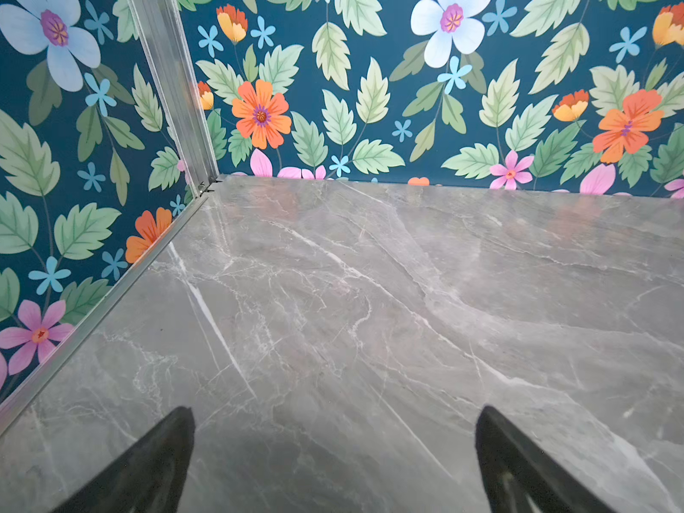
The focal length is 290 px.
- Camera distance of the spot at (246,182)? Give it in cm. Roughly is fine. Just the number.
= 43
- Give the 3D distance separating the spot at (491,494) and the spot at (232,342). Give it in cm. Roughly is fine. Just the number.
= 19
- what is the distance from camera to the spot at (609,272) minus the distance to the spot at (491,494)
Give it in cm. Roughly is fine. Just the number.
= 20
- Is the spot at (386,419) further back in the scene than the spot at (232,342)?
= Nope
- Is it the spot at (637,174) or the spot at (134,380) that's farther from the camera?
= spot at (637,174)
